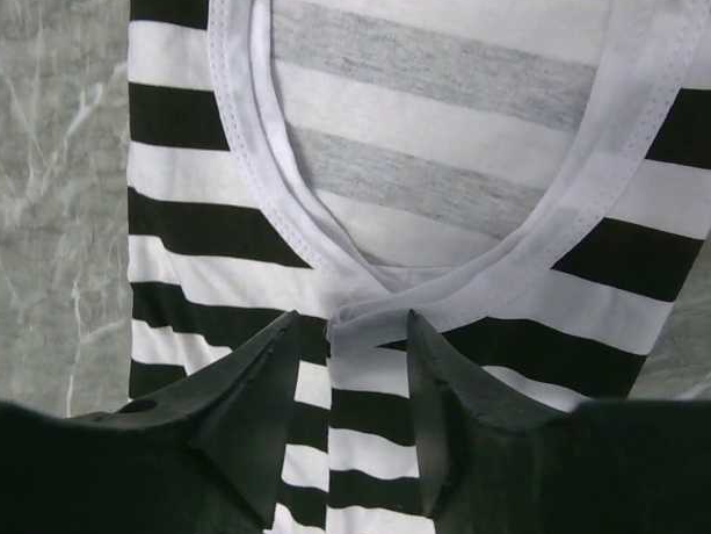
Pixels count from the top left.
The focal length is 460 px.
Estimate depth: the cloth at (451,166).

15.0 centimetres

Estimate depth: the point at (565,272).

14.7 centimetres

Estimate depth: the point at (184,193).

17.0 centimetres

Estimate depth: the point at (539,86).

13.8 centimetres

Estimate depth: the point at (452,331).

15.5 centimetres

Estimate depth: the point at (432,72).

14.5 centimetres

